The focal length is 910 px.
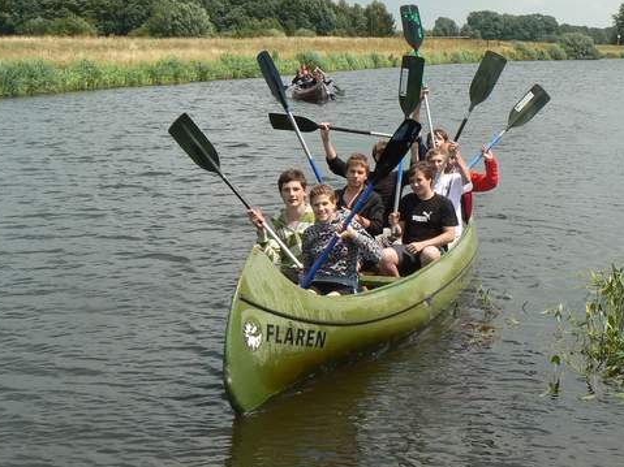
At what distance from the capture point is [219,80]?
4504 cm

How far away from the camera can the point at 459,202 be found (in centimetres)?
1021

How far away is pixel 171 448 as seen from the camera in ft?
20.0

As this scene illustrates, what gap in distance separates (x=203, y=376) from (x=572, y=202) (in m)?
9.09

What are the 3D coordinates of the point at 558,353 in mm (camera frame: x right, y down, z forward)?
(2128, 1037, 7757)

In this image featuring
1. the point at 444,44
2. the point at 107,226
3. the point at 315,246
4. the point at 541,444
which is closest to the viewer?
the point at 541,444

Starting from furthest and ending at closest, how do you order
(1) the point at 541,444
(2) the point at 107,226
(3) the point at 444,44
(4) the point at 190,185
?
(3) the point at 444,44, (4) the point at 190,185, (2) the point at 107,226, (1) the point at 541,444

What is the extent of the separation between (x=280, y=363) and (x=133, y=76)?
34215 millimetres

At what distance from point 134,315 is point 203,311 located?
67cm

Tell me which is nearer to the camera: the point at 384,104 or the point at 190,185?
the point at 190,185

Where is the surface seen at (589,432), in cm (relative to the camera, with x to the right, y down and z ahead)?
(191, 137, 615)

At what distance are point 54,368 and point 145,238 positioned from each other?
4.96 m

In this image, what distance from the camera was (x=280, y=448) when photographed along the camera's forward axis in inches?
239

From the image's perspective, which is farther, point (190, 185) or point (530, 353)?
point (190, 185)

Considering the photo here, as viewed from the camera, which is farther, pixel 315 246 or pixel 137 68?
pixel 137 68

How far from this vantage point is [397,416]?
660 cm

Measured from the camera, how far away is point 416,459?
232 inches

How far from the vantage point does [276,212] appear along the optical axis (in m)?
14.7

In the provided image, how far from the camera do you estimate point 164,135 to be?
23.6 metres

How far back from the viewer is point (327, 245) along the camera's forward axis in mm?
7338

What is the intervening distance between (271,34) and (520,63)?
908 inches

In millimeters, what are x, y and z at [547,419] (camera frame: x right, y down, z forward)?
(1685, 1333, 6413)

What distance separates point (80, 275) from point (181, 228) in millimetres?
2736
